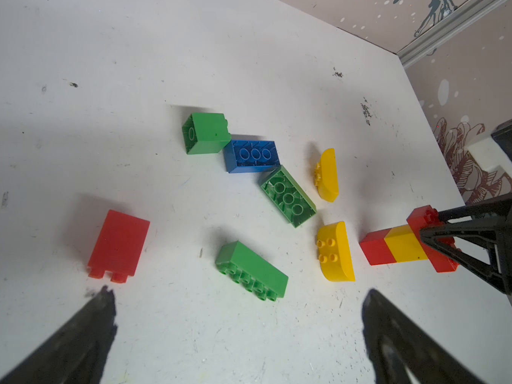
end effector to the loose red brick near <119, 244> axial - 0.076 m
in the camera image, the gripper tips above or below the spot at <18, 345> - above
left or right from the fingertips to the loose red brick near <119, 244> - left
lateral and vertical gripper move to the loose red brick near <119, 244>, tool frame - 0.085 m to the left / 0.048 m down
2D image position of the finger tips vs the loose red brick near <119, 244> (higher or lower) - lower
